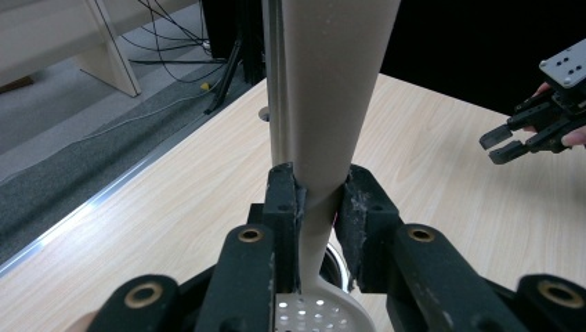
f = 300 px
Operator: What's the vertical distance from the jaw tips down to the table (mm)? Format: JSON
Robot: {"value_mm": 275}
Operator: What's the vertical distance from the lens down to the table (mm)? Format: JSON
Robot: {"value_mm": 365}
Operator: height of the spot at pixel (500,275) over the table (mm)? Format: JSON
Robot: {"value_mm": 0}
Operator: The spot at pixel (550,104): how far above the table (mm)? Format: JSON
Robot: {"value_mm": 131}
